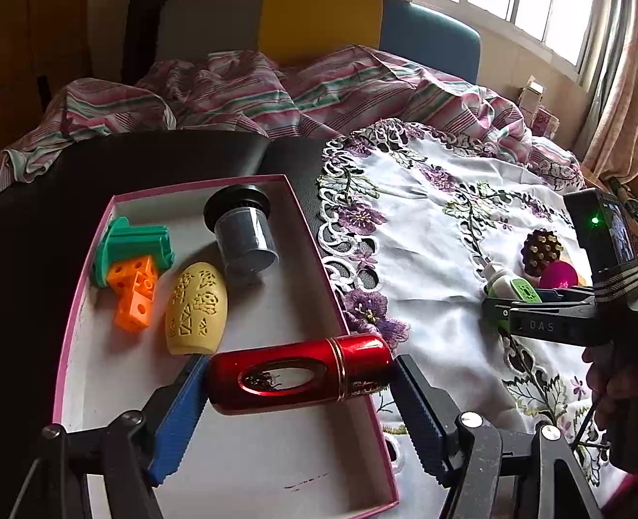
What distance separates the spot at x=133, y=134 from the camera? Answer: 446 millimeters
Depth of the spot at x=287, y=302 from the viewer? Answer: 225 millimeters
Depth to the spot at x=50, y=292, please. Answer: 201 millimeters
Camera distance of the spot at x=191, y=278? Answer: 194 millimeters
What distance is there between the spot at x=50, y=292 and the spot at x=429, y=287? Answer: 368 millimeters
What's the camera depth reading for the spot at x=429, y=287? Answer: 267 millimeters
